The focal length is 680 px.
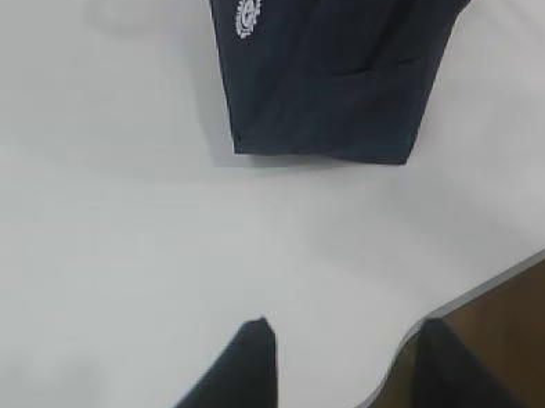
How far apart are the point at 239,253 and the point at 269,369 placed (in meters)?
0.32

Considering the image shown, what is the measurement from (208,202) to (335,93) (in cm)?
11.4

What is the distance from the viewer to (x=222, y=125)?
48.6cm

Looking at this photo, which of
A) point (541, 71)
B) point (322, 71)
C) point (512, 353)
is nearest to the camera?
point (322, 71)

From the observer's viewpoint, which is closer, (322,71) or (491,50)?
(322,71)

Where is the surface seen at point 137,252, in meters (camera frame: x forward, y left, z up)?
(0.428, 0.082, -0.030)

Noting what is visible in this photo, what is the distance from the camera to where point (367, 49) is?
368 millimetres

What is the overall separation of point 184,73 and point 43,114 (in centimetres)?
10.3

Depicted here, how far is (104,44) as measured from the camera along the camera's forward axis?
1.776ft

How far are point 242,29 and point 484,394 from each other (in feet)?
1.22

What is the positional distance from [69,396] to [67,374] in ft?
0.04

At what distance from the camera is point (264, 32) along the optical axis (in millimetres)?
404

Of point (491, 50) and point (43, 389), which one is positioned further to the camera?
point (491, 50)

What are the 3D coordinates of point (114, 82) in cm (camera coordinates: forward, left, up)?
(51.6, 11.6, 9.0)

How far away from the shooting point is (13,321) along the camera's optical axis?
405 millimetres

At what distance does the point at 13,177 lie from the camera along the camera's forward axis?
1.534 ft

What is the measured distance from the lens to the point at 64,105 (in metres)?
0.50

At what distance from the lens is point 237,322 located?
39.7 cm

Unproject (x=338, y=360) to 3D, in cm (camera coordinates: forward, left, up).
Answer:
(38.0, -3.7, -8.7)

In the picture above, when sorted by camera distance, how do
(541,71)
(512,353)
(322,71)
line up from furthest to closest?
(512,353), (541,71), (322,71)

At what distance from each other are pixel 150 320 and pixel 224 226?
0.07m

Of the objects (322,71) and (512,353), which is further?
(512,353)

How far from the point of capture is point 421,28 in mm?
366
